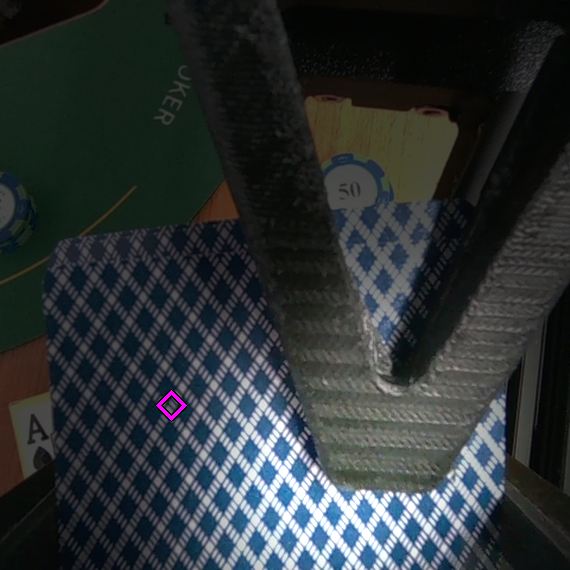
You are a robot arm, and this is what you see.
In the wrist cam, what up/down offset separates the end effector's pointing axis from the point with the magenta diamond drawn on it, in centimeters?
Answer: 3 centimeters up.
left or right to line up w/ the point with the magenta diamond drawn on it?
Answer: Left.
